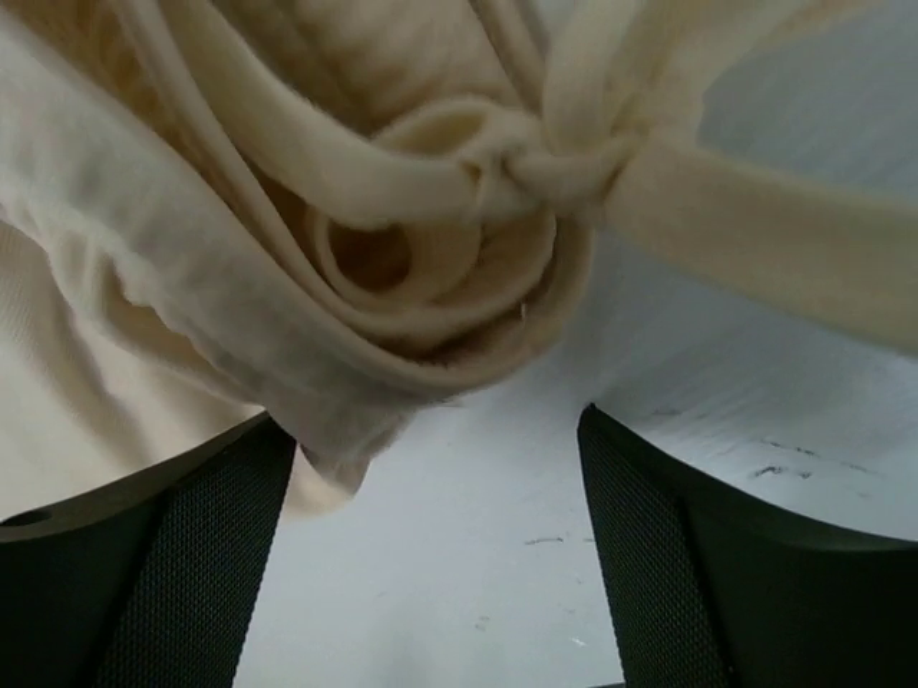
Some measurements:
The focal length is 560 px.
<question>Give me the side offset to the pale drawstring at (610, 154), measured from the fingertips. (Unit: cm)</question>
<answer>right: 2.8 cm</answer>
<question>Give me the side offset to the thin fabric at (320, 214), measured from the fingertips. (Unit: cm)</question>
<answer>left: 1.5 cm</answer>
